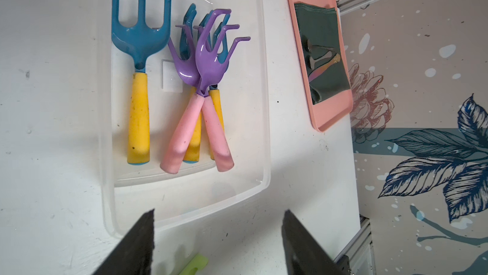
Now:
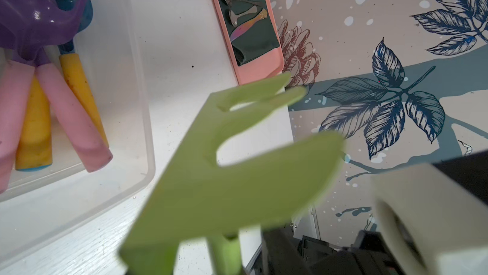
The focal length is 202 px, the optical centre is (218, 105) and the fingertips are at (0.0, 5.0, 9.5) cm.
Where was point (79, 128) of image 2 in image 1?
[220, 140]
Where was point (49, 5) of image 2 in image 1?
[215, 59]
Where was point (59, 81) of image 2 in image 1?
[212, 107]
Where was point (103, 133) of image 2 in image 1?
[227, 146]
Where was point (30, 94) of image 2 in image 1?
[198, 114]
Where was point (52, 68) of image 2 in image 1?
[210, 99]
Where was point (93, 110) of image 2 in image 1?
[223, 129]
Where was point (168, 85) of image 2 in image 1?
[260, 115]
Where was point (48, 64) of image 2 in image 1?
[208, 96]
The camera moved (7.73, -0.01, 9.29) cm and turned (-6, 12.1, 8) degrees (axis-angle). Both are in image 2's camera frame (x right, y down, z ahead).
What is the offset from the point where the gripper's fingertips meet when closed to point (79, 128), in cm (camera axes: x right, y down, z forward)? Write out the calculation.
Match in image 1: (220, 140)
Lens distortion: small
Corrected for the turn = (220, 140) rotated by (6, -12.1, -8) degrees = (181, 121)
Parallax in x = 181 - 79 = 102 px
Pixels from centre = 181 - 218 = -37 px
Depth = (focal length × move right - pixels from centre × move ahead) / parallax = (202 × 7.73 - (-37) × 9.29) / 102 = (1561.46 - (-343.73)) / 102 = 1905.19 / 102 = 18.7 cm
Right of the camera = (x - centre x) × depth / focal length = (79 - 218) × 18.7 / 202 = -12.9 cm
Down from the camera = (y - centre y) × depth / focal length = (128 - 105) × 18.7 / 202 = 2.1 cm
Offset = (right, down, depth) - fingertips = (-12.9, 2.1, 18.7) - (0.0, 5.0, 9.5) = (-12.9, -2.9, 9.2) cm
Between the fingers? no
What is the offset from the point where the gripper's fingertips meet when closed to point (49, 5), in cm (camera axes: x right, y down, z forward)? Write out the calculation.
Match in image 1: (215, 59)
Lens distortion: small
Corrected for the turn = (215, 59) rotated by (6, -12.1, -8) degrees = (162, 38)
Parallax in x = 162 - 49 = 113 px
Pixels from centre = 162 - 218 = -56 px
Depth = (focal length × move right - pixels from centre × move ahead) / parallax = (202 × 7.73 - (-56) × 9.29) / 113 = (1561.46 - (-520.24)) / 113 = 2081.7 / 113 = 18.4 cm
Right of the camera ≈ -15.5 cm
Down from the camera ≈ -8.5 cm
Offset = (right, down, depth) - fingertips = (-15.5, -8.5, 18.4) - (0.0, 5.0, 9.5) = (-15.5, -13.5, 8.9) cm
Between the fingers? no
